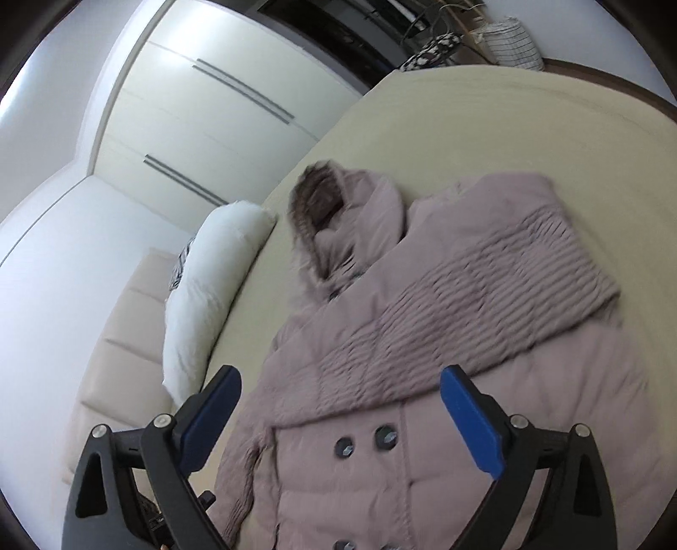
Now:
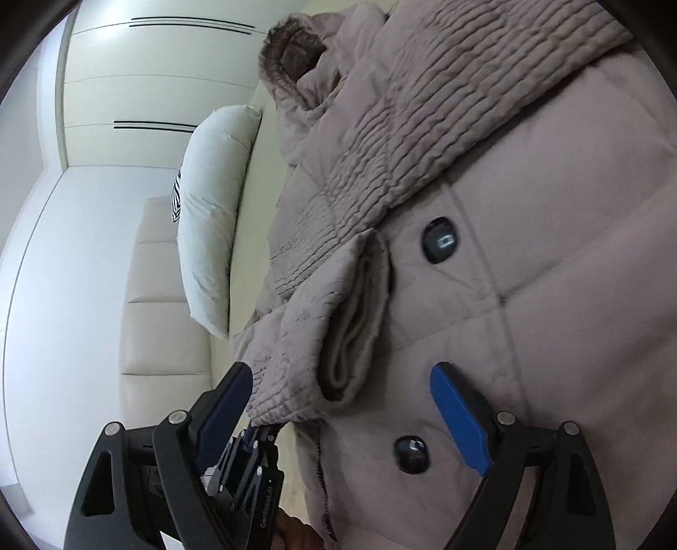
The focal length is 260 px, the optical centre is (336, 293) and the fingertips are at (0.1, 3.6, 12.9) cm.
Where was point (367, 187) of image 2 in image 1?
[347, 387]
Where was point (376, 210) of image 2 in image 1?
[348, 408]
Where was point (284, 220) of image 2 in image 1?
[281, 369]
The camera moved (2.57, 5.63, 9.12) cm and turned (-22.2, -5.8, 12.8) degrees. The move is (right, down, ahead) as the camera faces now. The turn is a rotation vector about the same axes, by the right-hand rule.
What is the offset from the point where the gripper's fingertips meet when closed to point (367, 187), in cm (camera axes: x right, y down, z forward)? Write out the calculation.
In image 1: (347, 387)
Lens distortion: too large to triangulate
Depth ≈ 15.7 cm
Right of the camera ≈ 2.0 cm
Down from the camera ≈ -6.8 cm
Offset = (right, down, depth) - fingertips = (2.0, -6.8, 15.7) - (0.1, 3.6, 12.9) = (1.9, -10.4, 2.8) cm
Between the fingers? no
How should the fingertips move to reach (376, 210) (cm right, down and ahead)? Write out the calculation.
In image 1: (348, 408)
Lens distortion: too large to triangulate
Depth ≈ 15.5 cm
Right of the camera ≈ 2.5 cm
Down from the camera ≈ -5.2 cm
Offset = (right, down, depth) - fingertips = (2.5, -5.2, 15.5) - (0.1, 3.6, 12.9) = (2.4, -8.8, 2.6) cm
Between the fingers? no
